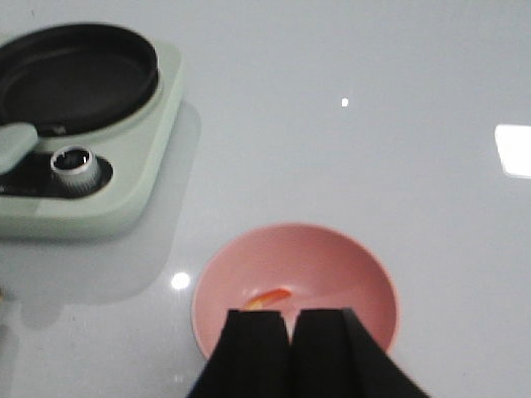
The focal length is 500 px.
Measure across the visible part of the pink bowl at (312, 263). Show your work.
Physical span ≈ 13.2 cm
Opposite edges: (195, 292), (392, 284)
Span in the image = √((392 − 195)² + (292 − 284)²) = 197 px
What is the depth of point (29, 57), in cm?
49.7
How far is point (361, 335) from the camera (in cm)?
10.0
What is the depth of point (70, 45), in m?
0.511
